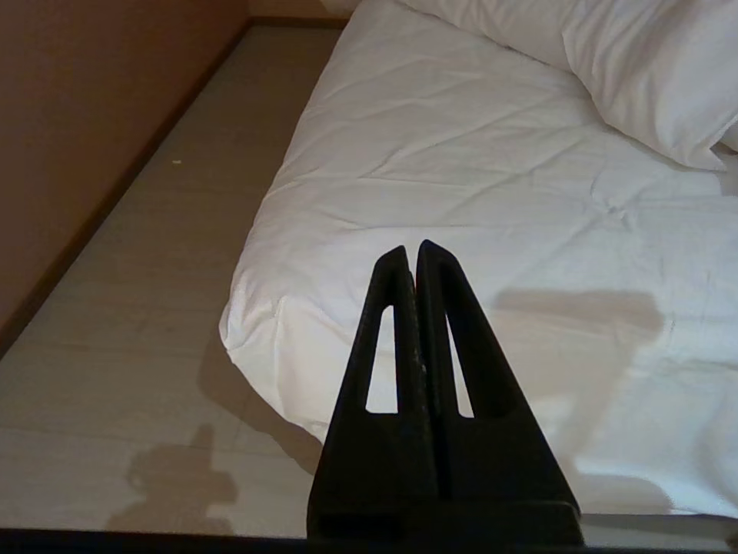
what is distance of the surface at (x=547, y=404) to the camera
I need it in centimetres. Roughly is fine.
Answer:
42
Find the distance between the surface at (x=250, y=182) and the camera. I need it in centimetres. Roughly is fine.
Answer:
138
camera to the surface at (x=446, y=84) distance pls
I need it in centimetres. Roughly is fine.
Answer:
69
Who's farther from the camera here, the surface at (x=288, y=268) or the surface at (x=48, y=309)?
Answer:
surface at (x=48, y=309)
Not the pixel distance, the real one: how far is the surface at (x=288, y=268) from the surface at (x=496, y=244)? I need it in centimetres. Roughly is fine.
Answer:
19
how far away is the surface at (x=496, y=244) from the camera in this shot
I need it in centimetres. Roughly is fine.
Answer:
47
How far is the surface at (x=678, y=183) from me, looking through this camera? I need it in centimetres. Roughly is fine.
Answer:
53
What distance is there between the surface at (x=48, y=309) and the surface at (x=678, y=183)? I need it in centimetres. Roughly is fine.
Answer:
122
